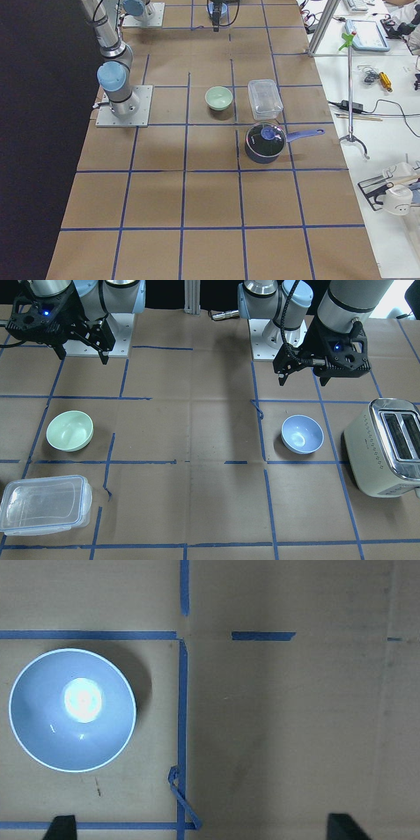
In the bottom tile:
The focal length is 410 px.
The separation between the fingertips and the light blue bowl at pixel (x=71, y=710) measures 14.0 inches.
